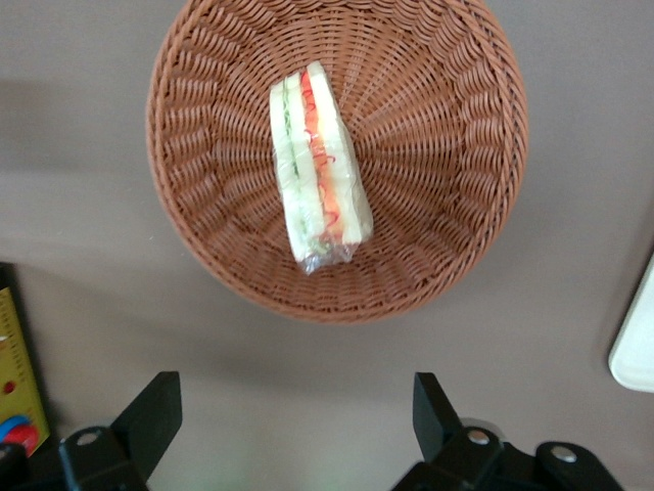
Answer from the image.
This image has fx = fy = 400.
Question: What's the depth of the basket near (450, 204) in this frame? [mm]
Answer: 344 millimeters

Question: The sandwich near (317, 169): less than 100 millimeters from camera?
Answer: no

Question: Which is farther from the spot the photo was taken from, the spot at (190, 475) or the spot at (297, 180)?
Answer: the spot at (190, 475)

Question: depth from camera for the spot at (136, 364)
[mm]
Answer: 484 millimeters

